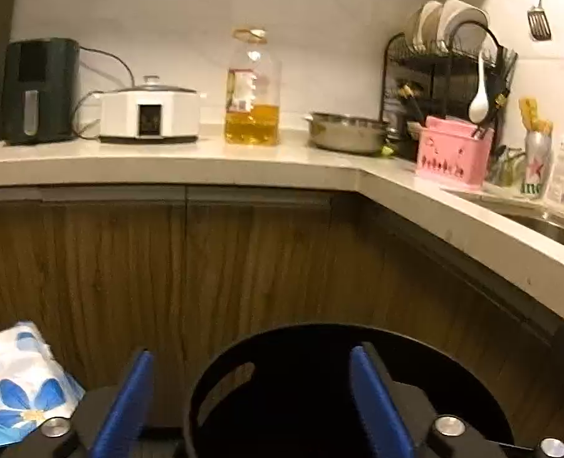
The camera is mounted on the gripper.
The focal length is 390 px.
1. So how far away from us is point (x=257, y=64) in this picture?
around 98.0 cm
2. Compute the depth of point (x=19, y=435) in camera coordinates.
around 22.3 cm
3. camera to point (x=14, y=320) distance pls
around 67.9 cm
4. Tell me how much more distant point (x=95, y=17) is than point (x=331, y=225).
around 19.3 cm
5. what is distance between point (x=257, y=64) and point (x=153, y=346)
around 77.0 cm
